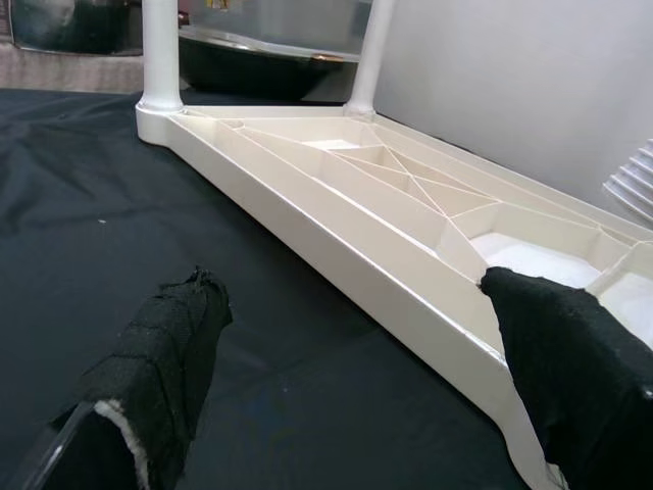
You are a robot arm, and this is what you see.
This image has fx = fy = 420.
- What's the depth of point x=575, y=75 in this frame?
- 58.5 cm
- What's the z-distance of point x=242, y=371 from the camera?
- 20.6 cm
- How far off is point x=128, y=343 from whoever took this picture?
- 6.6 cm
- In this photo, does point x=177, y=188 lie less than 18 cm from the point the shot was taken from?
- no
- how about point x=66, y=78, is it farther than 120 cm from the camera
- no
